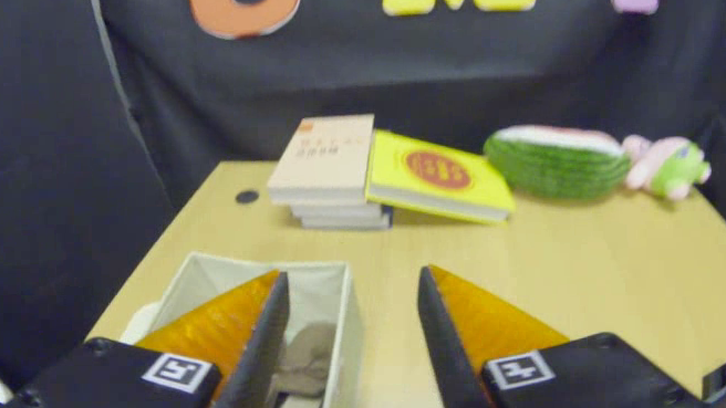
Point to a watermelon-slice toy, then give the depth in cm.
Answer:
(556, 163), 56.2 cm

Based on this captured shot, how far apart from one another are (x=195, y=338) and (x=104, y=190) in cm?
98.2

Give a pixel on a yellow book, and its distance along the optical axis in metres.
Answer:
(439,177), 0.596 metres

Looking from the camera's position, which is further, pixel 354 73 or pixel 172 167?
pixel 172 167

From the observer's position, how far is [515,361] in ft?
0.269

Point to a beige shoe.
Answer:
(301,387)

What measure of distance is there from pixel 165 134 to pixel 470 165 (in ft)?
2.565

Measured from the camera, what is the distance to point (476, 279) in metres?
0.509

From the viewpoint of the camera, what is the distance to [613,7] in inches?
21.76

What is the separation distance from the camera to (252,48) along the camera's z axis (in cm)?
70.1

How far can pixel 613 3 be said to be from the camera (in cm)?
54.8

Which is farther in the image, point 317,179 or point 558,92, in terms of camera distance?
point 558,92

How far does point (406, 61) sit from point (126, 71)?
740mm

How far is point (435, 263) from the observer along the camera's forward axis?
543 mm

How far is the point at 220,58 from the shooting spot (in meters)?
0.716

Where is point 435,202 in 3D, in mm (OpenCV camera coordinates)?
(114, 0, 567)

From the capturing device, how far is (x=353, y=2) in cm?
62.3

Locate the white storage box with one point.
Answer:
(340, 348)

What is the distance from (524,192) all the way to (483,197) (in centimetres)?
11.1

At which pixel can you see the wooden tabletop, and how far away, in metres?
(583, 271), 0.477 metres

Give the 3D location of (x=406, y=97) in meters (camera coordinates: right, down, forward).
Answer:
(0.096, -0.260, 0.747)

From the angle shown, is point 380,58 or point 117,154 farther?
point 117,154
